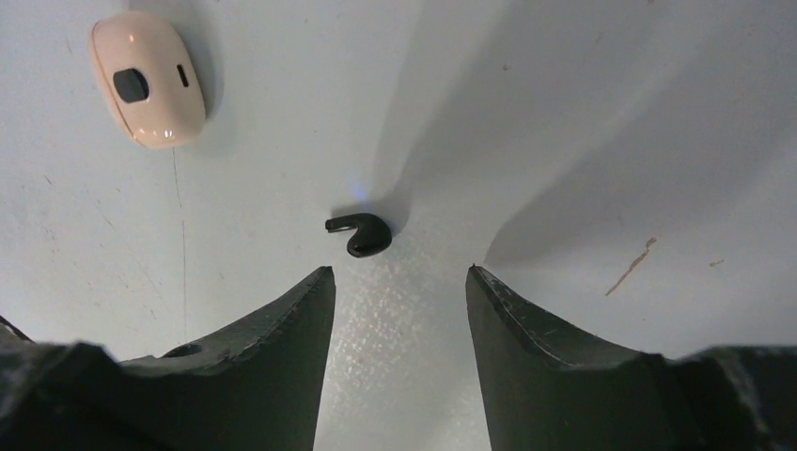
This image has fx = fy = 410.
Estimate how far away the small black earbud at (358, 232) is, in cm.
16.6
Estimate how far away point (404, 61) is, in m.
0.134
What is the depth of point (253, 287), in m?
0.220
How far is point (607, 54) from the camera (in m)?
0.110
